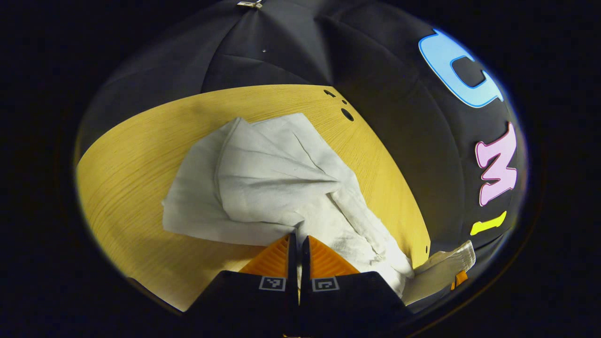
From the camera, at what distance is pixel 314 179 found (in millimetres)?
180

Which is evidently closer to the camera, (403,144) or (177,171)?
(177,171)

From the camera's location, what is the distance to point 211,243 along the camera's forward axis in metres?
0.098

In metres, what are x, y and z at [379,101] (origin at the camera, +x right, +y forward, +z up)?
(0.265, 0.404, 0.265)

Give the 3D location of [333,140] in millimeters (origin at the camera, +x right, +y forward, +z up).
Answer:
(64, 277, 67)

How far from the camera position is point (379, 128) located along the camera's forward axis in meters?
0.475

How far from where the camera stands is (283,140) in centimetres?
19.1

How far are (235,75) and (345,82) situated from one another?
15.11 inches

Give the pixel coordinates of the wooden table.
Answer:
(132, 178)

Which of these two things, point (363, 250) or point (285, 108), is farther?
point (285, 108)

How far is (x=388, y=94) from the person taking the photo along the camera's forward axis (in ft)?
1.183

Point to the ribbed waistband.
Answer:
(449, 265)

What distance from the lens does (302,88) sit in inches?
12.76

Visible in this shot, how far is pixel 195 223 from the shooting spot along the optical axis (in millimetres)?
95

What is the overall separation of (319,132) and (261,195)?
0.593 feet

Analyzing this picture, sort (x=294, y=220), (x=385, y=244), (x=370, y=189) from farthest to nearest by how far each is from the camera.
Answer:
(x=370, y=189) → (x=385, y=244) → (x=294, y=220)

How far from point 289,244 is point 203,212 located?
0.260 ft

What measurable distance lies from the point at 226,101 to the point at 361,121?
0.423 metres

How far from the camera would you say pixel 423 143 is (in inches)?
14.69
